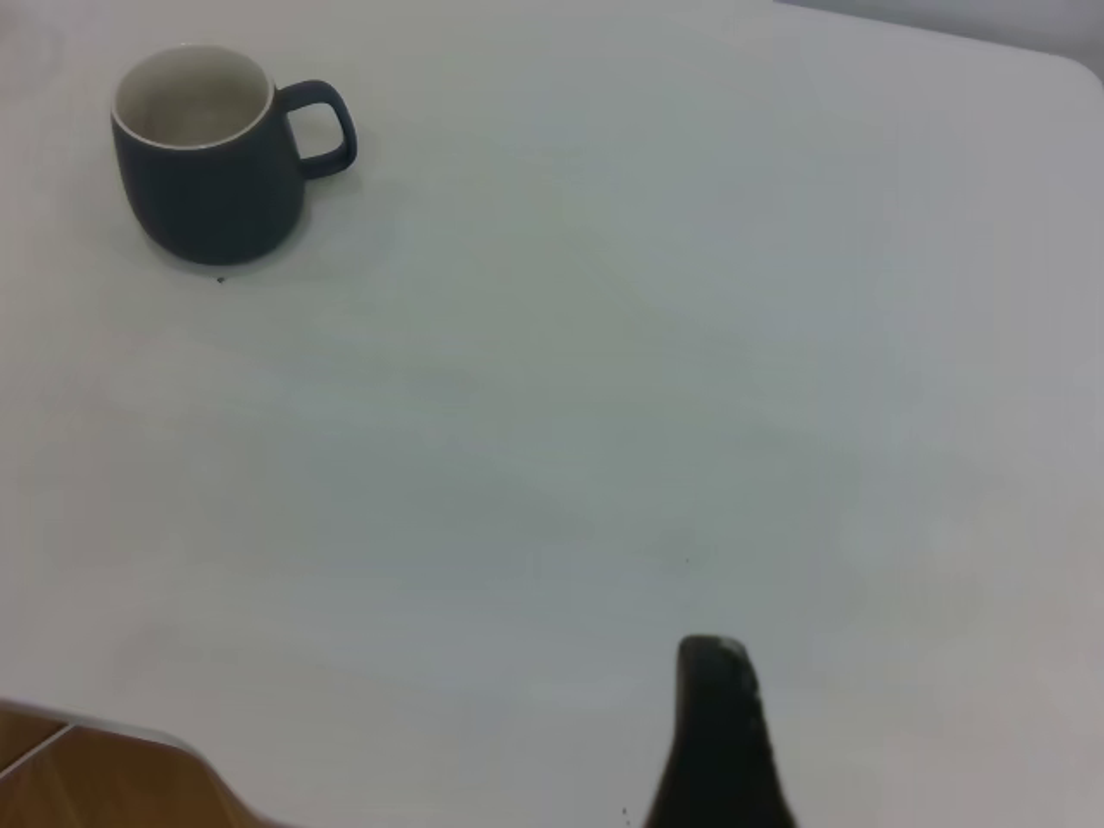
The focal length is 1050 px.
Question: Does the grey cup have a width larger than 32 cm? Write 1 for yes and 0 for no.
Answer: 0

